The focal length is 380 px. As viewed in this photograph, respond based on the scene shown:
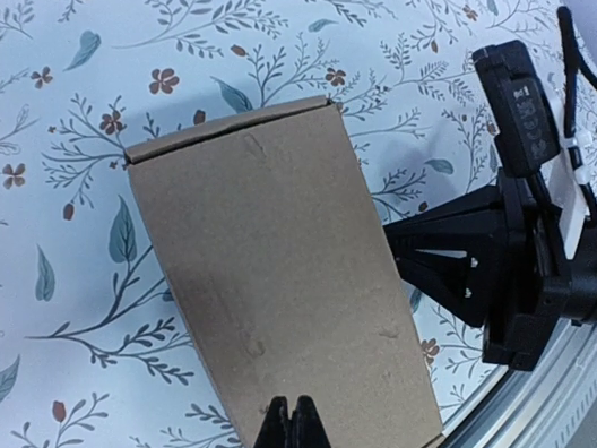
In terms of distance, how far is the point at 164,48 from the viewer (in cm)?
19.0

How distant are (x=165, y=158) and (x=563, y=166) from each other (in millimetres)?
168

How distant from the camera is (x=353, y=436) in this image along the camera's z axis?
0.151 m

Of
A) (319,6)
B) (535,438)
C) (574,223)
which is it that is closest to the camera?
(574,223)

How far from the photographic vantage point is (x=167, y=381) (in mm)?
174

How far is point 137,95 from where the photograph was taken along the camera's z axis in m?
0.183

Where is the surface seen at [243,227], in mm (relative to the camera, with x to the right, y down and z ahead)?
(-21, 2, 144)

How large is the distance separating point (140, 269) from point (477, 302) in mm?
170

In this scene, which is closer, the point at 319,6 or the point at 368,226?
the point at 368,226

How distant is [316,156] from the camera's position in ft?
0.517

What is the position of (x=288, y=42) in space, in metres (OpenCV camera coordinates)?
(-0.006, -0.111, 0.219)

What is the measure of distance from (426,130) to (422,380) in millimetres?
165

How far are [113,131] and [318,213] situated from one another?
112 millimetres

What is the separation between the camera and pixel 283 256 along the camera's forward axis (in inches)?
5.85

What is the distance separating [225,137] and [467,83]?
22.4 centimetres

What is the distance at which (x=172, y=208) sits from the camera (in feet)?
0.448

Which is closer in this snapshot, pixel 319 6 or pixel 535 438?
pixel 319 6

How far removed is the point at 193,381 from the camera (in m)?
0.179

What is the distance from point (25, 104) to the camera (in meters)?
0.159

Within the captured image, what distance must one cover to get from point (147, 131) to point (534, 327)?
20.6 centimetres

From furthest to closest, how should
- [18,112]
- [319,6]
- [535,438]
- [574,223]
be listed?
[535,438], [319,6], [18,112], [574,223]

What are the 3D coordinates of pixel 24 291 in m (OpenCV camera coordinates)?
(-0.132, 0.033, 0.152)

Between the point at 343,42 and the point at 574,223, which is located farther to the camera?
the point at 343,42
